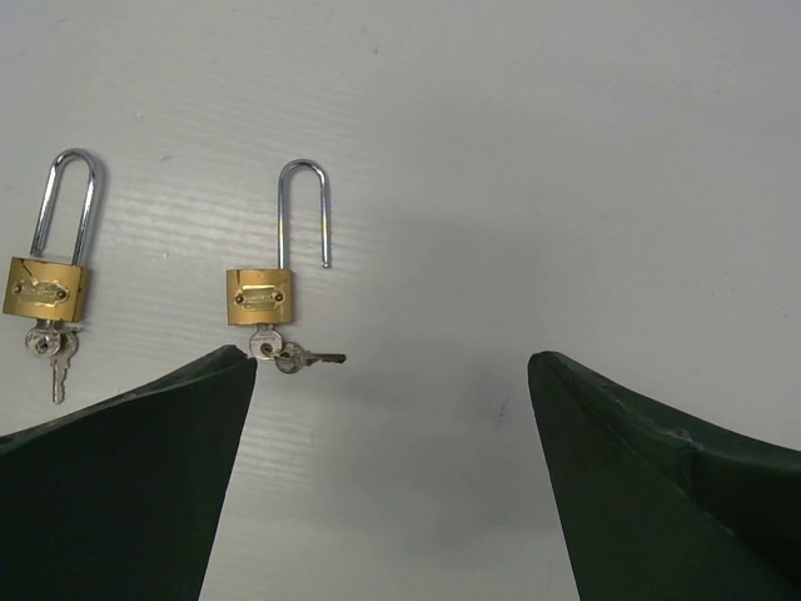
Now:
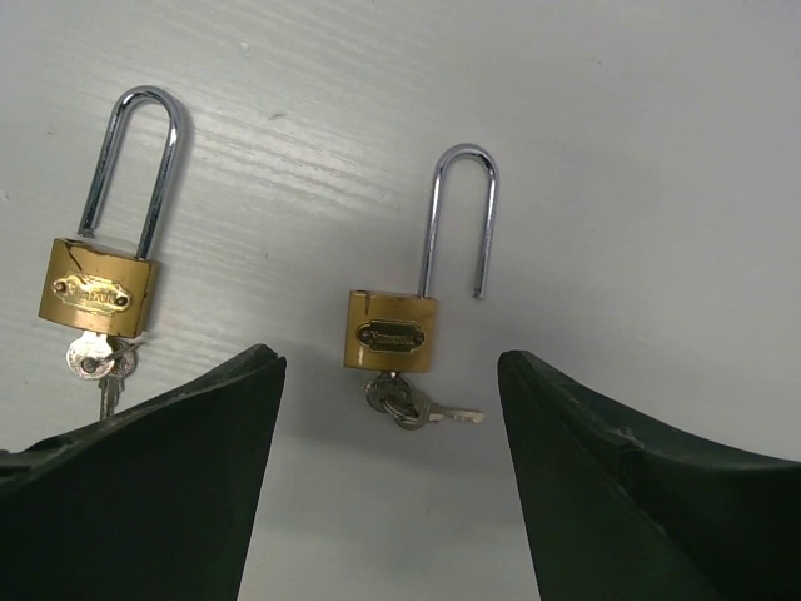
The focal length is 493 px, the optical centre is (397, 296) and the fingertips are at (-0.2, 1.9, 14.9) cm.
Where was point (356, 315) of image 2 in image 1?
[232, 286]
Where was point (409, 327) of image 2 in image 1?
[270, 290]
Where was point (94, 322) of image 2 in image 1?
[42, 312]
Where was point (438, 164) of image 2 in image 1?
[281, 175]
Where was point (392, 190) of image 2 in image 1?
[252, 199]
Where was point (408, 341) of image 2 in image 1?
[271, 300]
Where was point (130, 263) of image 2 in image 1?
[67, 268]
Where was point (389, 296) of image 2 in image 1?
[254, 270]
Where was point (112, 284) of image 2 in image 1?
[54, 283]
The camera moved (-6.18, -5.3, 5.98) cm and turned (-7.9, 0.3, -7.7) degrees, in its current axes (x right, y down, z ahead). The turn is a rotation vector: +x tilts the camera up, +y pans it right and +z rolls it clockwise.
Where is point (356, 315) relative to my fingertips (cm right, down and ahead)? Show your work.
Match in image 1: (232, 286)
Lens distortion: small
With the camera's turn undone = (232, 286) rotated by (7.9, -0.3, 7.7) degrees = (234, 195)
Shift in x = 234 - 356 = -122 px
Pixels from centre = 234 - 397 = -163 px
Depth = (focal length · move right - pixels from centre · move ahead) / shift = (493 · (-6.18) - (-163) · 5.98) / (-122) = (-3046.74 - (-974.74)) / (-122) = -2072 / (-122) = 17.0 cm
Right of the camera = (x - centre x) · depth / focal length = (356 - 397) · 17.0 / 493 = -1.4 cm
Down from the camera = (y - centre y) · depth / focal length = (315 - 296) · 17.0 / 493 = 0.7 cm
From the fingertips = (right, down, depth) - fingertips = (-1.4, 0.7, 17.0) - (-0.2, 1.9, 14.9) = (-1.2, -1.2, 2.1) cm
Would the fingertips close on that exact spot? no
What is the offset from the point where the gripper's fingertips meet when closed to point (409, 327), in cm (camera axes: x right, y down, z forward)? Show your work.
Match in image 1: (270, 290)
Lens distortion: small
With the camera's turn undone = (270, 290) rotated by (7.9, -0.3, 7.7) degrees = (272, 204)
Shift in x = 272 - 409 = -137 px
Pixels from centre = 272 - 397 = -125 px
Depth = (focal length · move right - pixels from centre · move ahead) / shift = (493 · (-6.18) - (-125) · 5.98) / (-137) = (-3046.74 - (-747.5)) / (-137) = -2299.24 / (-137) = 16.8 cm
Right of the camera = (x - centre x) · depth / focal length = (409 - 397) · 16.8 / 493 = 0.4 cm
Down from the camera = (y - centre y) · depth / focal length = (327 - 296) · 16.8 / 493 = 1.1 cm
From the fingertips = (right, down, depth) - fingertips = (0.4, 1.1, 16.8) - (-0.2, 1.9, 14.9) = (0.6, -0.8, 1.9) cm
Would the fingertips close on that exact spot? no
